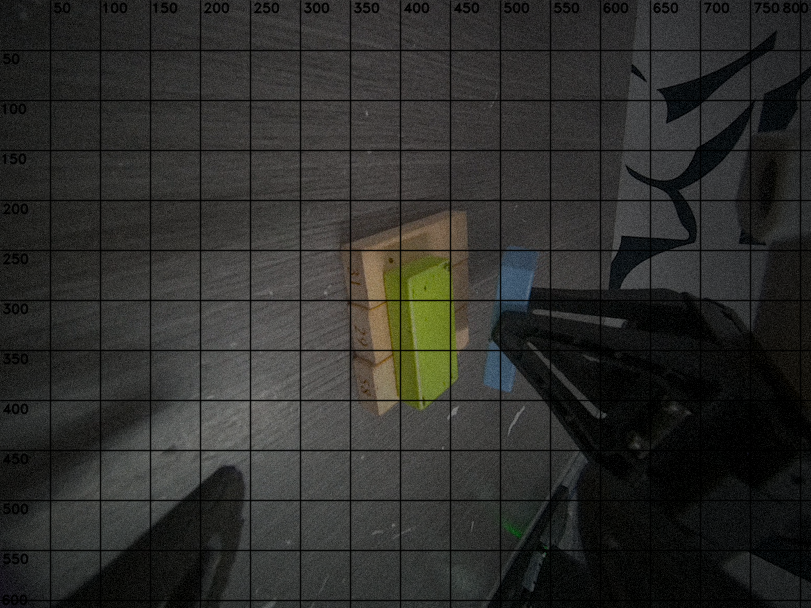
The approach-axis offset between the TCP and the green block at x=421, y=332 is 6.6 cm.
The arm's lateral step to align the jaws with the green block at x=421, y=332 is 0.8 cm to the right.
